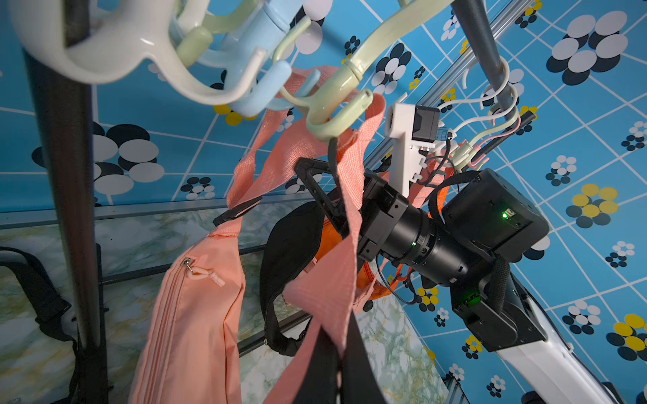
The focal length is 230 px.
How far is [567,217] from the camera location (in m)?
0.565

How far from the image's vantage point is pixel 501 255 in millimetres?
218

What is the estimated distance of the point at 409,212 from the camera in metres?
0.229

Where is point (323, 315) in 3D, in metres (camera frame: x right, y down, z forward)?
(-0.004, 0.042, 0.080)

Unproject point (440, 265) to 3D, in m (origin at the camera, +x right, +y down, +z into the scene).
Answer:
(0.109, 0.073, 0.231)

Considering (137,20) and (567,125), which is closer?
(137,20)

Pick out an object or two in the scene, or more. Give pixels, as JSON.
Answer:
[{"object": "hook", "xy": [336, 120]}]

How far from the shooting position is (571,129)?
1.811 ft

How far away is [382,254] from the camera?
236 millimetres

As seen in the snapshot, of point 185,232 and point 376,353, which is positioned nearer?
point 185,232

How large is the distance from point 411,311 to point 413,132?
0.794 meters

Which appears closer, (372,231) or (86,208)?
(86,208)

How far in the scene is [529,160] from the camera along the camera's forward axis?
0.609 meters

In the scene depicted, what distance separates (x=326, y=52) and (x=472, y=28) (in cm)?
32.9

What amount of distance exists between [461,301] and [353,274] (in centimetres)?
20.4

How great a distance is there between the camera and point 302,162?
0.230 meters

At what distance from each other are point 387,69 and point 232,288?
56.5cm

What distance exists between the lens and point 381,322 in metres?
0.715
